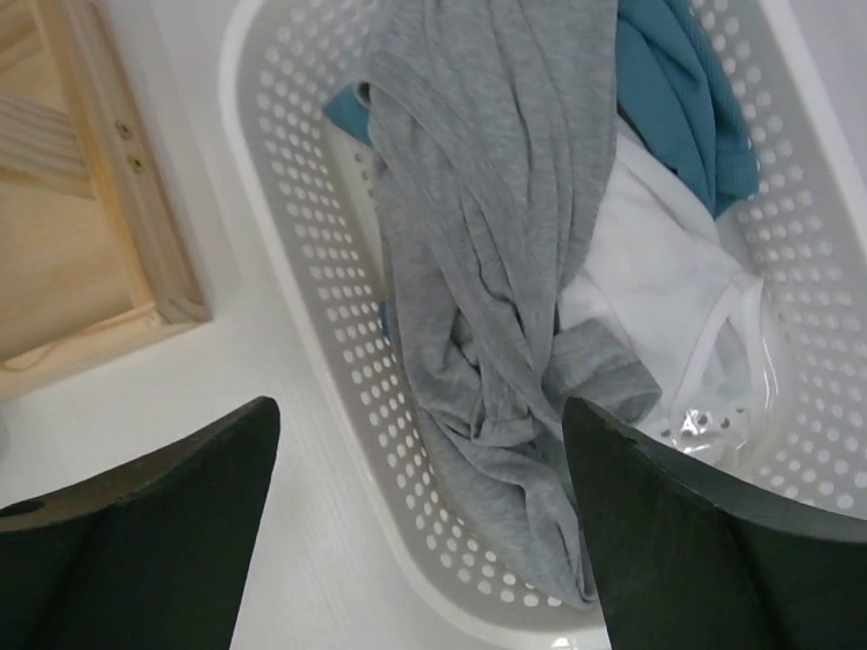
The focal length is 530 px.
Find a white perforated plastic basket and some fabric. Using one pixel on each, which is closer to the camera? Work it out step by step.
White perforated plastic basket: pixel (290, 54), depth ≈ 27.5 cm
Fabric: pixel (675, 98), depth ≈ 24.3 cm
Compare the depths: 24.3 < 27.5
Closer to the camera: fabric
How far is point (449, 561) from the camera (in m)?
0.27
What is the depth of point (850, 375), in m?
0.24
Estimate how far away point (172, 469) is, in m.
0.09
